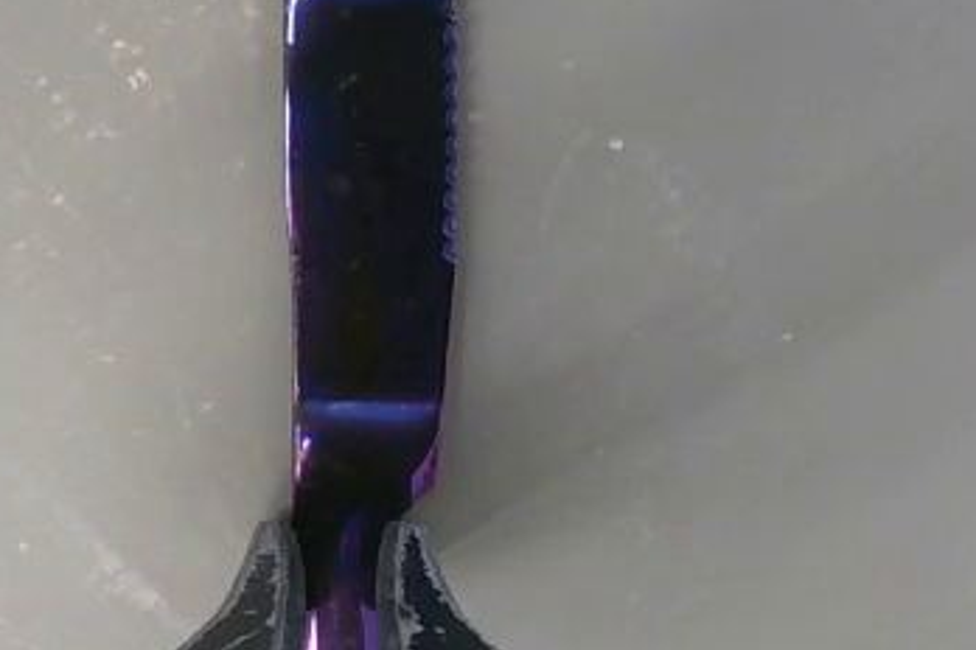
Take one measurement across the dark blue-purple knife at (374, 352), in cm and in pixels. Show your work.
Physical size ~ 1.8 cm
Edges: (297, 354), (448, 352)
Apparent size = sqrt((448 - 297)**2 + (354 - 352)**2) = 151 px
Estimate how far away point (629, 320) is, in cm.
13.5
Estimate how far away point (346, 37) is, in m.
0.113
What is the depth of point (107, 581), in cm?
15.3
